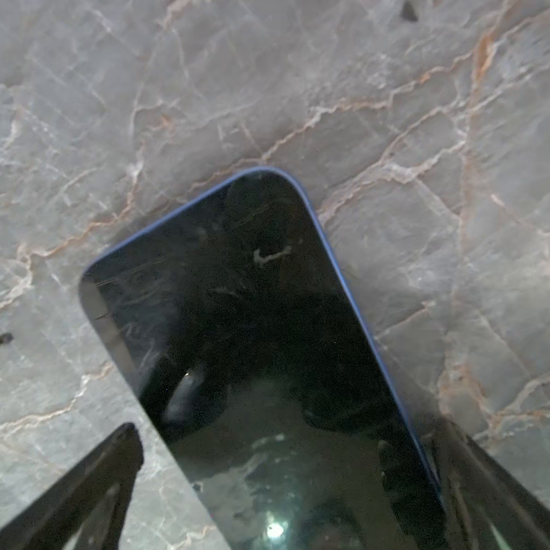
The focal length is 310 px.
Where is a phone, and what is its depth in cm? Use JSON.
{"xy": [222, 310], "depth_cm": 9.0}
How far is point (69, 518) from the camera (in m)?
0.067
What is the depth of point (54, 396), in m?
0.109
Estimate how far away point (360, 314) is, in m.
0.091
